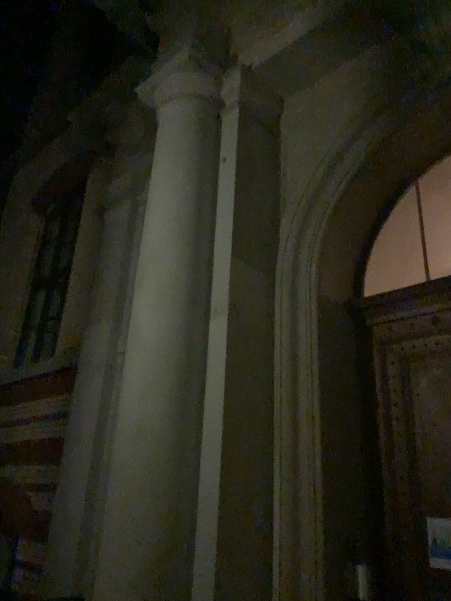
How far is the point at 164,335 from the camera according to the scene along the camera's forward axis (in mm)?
3488

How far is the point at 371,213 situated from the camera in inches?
170

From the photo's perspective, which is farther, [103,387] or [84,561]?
[103,387]

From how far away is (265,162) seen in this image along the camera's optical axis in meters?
4.54

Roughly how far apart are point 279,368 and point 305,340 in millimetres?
290

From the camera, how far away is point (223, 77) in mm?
4465

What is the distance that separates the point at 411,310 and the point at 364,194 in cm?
105

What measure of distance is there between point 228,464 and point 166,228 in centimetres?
178

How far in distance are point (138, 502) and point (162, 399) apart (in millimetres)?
641

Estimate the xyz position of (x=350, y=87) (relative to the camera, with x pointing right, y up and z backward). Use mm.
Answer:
(1041, 1722, -4180)

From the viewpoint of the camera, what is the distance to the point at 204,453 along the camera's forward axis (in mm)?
3354

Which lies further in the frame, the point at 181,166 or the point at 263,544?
the point at 181,166

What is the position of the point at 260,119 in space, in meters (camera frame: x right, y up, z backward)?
(0.34, 1.63, -4.70)

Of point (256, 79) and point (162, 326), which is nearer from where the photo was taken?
point (162, 326)

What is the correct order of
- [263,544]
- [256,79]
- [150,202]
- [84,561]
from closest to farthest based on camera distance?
[84,561] < [263,544] < [150,202] < [256,79]

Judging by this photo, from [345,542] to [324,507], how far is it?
0.30 m

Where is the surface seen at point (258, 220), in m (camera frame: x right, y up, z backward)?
(0.29, 0.62, -4.25)

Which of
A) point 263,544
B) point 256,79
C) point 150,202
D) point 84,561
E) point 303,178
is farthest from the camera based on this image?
point 256,79

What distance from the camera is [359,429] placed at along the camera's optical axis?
3750 mm

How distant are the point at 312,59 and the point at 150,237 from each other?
7.06 feet

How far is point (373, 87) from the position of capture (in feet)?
13.0

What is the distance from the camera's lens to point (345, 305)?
410cm

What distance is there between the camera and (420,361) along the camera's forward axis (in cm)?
374
